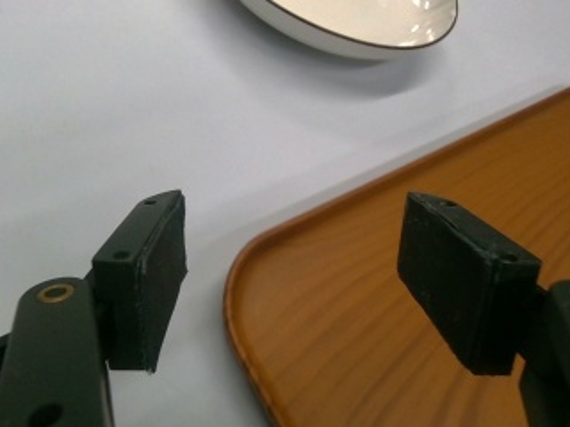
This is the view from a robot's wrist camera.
Between the surface at (139, 107) and the surface at (556, 298), the object deeper in the scene is the surface at (139, 107).
Measured from the camera, the surface at (407, 326) is 171mm away.
The surface at (141, 75) has a depth from the camera of 189mm.
From the viewpoint of this photo, the surface at (150, 404) is 126mm away.
